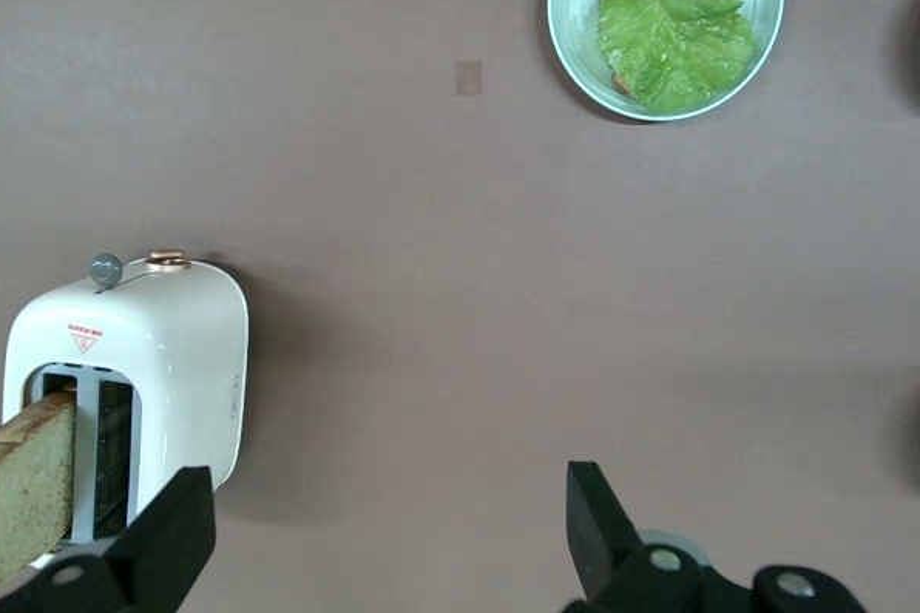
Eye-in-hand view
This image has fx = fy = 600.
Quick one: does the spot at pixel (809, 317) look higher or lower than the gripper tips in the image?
higher
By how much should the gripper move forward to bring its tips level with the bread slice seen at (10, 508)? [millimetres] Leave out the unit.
214
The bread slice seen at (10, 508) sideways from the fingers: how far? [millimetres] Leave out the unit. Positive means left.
266
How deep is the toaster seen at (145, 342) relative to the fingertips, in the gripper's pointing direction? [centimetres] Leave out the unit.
25.9
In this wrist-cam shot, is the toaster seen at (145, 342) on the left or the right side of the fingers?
left
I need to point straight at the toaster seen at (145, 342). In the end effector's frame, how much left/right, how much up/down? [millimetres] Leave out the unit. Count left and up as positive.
194, -27
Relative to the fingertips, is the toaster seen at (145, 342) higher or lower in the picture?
higher
